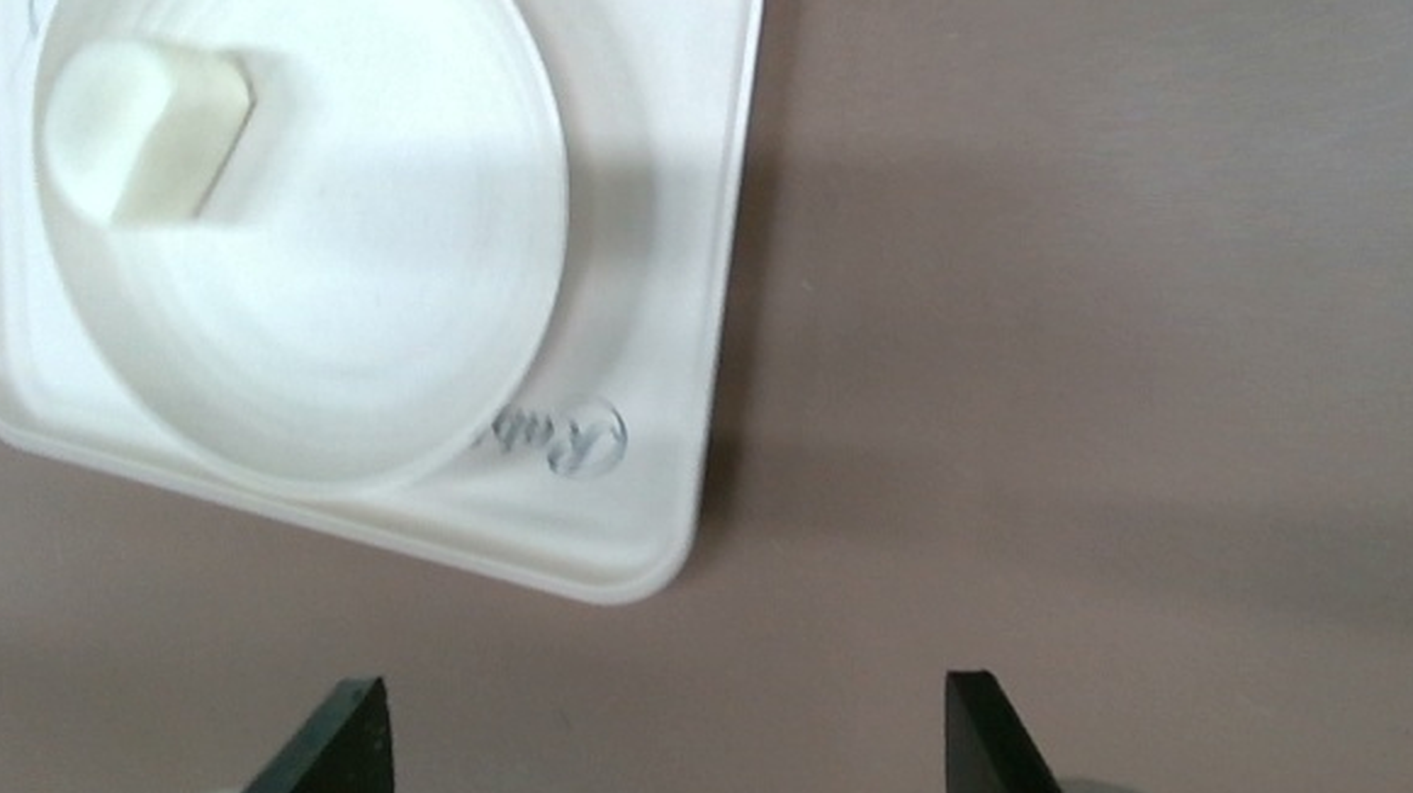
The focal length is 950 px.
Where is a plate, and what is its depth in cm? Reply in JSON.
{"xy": [361, 319], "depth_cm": 32.0}
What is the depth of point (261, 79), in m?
0.315
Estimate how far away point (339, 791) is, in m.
0.129
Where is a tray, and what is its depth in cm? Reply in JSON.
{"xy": [674, 251], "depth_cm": 28.4}
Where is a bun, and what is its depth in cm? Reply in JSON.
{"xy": [147, 127], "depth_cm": 29.3}
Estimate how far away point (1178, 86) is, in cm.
24.1
